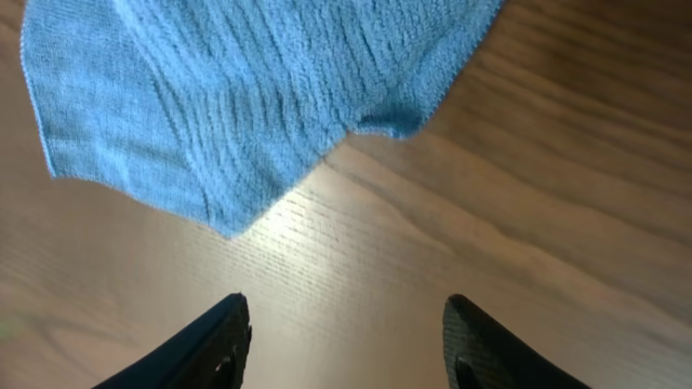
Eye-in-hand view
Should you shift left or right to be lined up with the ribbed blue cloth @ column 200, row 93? left
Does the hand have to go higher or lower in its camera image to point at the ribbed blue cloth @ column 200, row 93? up
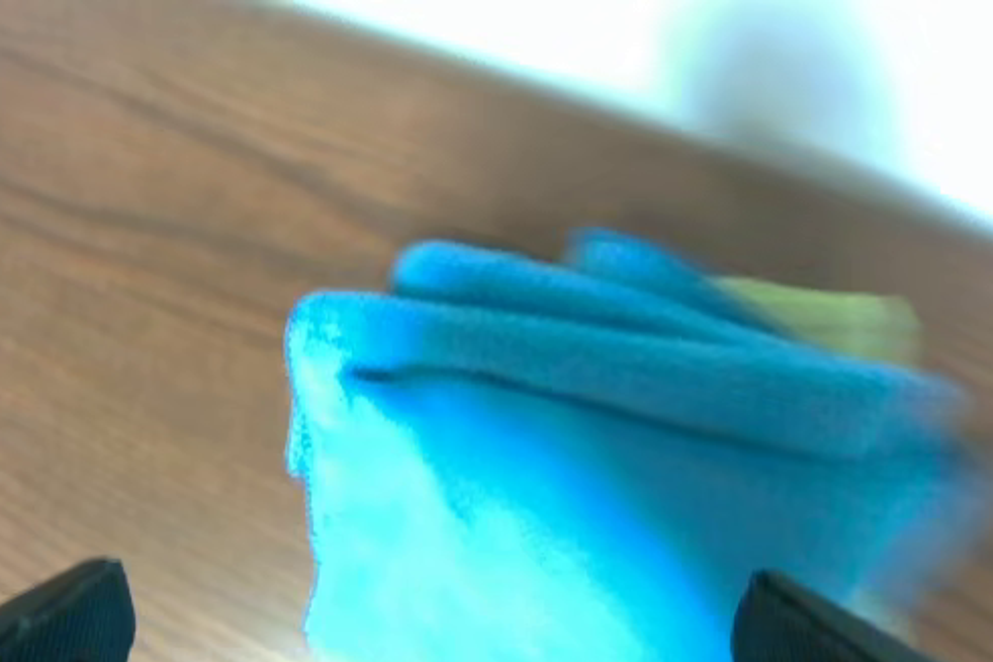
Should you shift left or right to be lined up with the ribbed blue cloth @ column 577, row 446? right
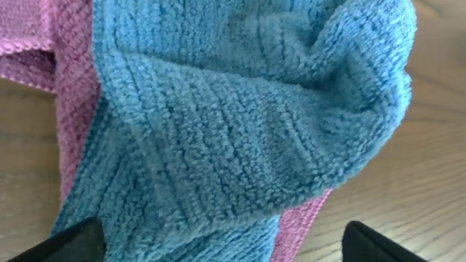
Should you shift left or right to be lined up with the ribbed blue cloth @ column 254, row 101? right
